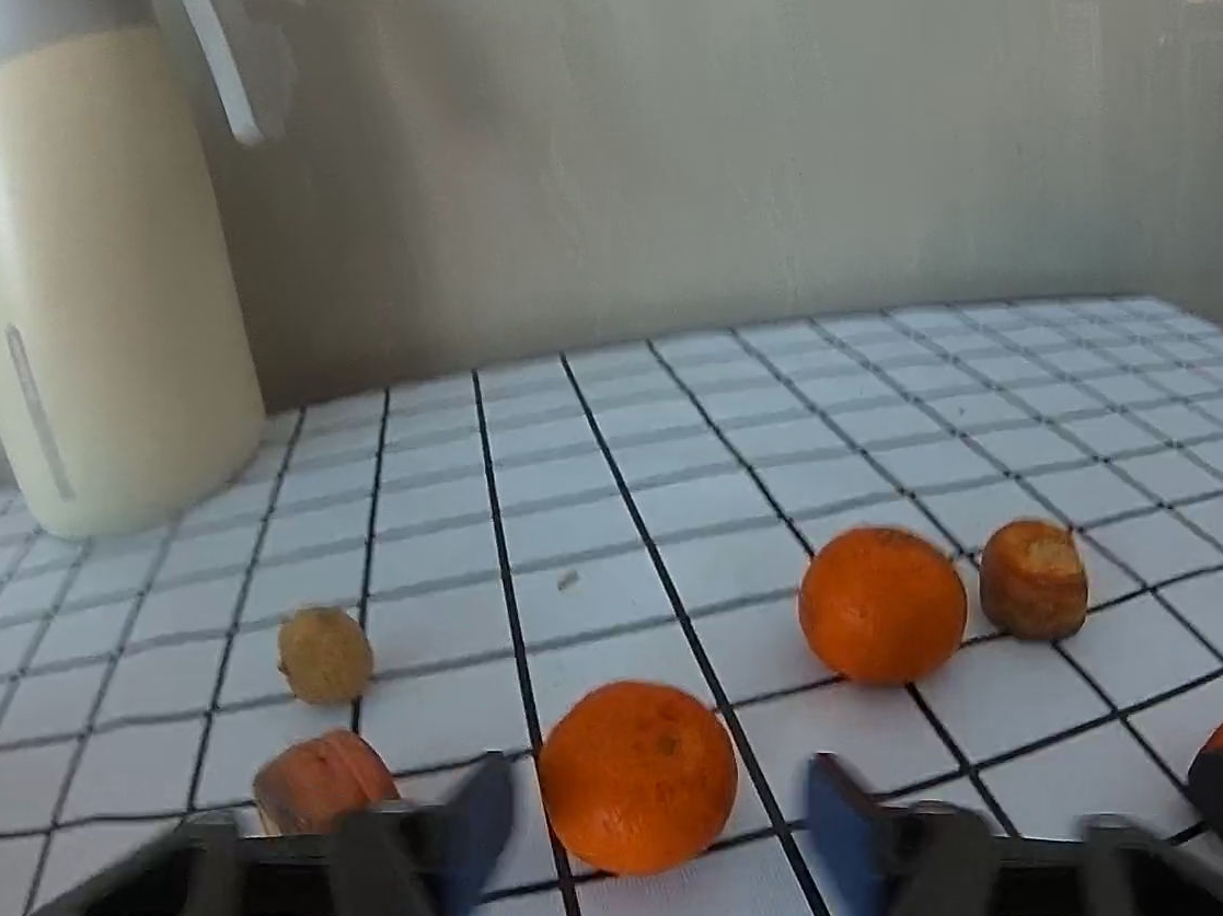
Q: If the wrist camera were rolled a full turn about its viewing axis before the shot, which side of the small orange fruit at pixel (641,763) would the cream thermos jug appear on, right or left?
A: left
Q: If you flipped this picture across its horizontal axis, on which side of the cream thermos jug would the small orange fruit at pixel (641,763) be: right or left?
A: right
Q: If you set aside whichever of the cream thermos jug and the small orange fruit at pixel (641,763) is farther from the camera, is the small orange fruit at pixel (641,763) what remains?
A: yes
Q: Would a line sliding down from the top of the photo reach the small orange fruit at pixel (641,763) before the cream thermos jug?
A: no
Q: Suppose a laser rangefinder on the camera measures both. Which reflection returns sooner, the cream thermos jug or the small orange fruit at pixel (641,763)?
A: the small orange fruit
